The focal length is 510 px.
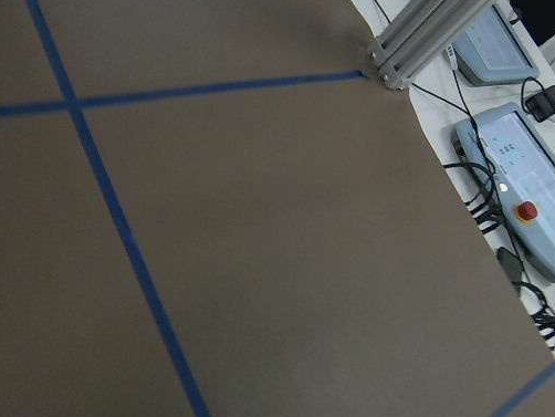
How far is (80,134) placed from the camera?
0.420 metres

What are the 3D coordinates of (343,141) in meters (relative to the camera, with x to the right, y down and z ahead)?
(0.072, -0.074, 0.561)

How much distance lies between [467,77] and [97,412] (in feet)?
2.817

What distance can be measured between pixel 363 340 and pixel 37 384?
10.38 inches

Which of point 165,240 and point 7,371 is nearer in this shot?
point 7,371

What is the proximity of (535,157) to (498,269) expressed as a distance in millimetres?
389

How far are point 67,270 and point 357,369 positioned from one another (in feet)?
0.819

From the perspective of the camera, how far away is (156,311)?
1.263 ft

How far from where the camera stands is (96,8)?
0.482 m

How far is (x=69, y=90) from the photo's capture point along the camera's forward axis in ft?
1.420

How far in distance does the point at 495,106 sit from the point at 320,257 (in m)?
0.650

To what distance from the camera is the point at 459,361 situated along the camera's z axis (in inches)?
19.64

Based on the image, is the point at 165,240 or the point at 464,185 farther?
the point at 464,185

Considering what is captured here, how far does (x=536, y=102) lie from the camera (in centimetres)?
100.9

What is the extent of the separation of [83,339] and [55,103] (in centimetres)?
19.2

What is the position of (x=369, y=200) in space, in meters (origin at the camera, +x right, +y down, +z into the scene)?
(0.098, -0.008, 0.539)

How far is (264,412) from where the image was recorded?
0.388 meters

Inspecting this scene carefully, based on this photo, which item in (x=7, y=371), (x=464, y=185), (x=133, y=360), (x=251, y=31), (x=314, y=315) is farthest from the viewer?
(x=464, y=185)

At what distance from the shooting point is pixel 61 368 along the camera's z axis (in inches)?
13.37

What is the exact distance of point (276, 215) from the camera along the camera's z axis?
1.557 feet

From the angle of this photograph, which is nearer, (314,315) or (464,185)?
(314,315)

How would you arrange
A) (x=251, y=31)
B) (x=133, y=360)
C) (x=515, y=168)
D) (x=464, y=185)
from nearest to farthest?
(x=133, y=360), (x=251, y=31), (x=464, y=185), (x=515, y=168)

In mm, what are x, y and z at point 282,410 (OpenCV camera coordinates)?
(4, 157, 395)
